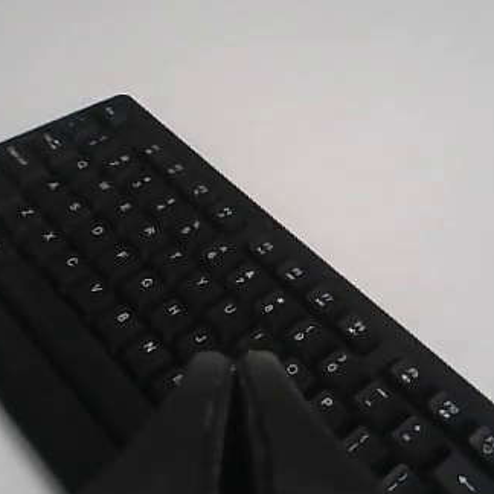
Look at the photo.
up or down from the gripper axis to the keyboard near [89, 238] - down
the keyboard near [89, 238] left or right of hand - left
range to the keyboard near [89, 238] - 0.333 metres
